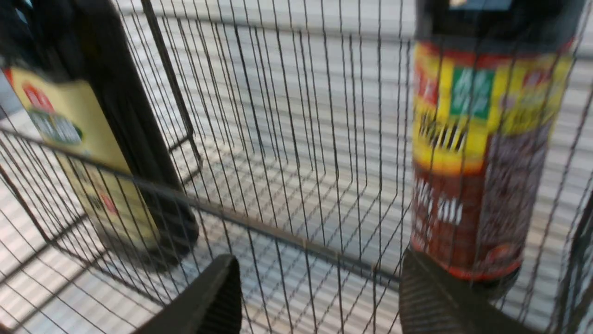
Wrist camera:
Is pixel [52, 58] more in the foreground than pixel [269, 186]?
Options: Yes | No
Yes
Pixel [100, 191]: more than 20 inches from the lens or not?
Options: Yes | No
No
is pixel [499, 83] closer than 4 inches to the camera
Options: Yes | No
No
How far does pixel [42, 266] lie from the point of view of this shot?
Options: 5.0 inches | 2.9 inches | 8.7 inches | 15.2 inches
15.2 inches
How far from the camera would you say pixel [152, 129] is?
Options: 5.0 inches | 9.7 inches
9.7 inches
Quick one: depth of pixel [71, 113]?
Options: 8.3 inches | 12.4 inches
8.3 inches
